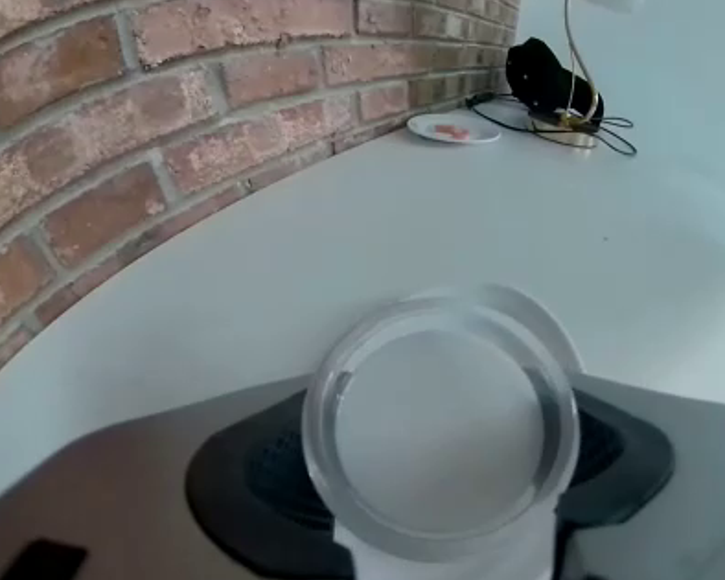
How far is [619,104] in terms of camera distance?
43.3 centimetres

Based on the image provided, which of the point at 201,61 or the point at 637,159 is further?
the point at 637,159

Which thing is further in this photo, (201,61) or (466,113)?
(466,113)

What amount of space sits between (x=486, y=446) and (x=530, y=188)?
0.28 metres

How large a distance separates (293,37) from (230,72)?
7.7cm

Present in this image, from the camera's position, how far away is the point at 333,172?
309 mm

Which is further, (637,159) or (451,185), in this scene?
(637,159)

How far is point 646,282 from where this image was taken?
151 millimetres

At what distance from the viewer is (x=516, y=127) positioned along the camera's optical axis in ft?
1.30

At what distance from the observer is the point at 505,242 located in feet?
0.67

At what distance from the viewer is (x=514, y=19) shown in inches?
18.29

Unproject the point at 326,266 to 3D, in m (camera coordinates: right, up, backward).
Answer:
(-0.027, 0.017, -0.209)

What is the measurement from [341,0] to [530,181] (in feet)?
1.02

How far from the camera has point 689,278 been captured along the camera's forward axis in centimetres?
14.0

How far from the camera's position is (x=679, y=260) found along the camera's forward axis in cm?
15.4

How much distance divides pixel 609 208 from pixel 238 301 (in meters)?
0.36

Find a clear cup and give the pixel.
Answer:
[440,418]

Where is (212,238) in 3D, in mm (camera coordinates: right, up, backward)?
(-136, 42, -245)
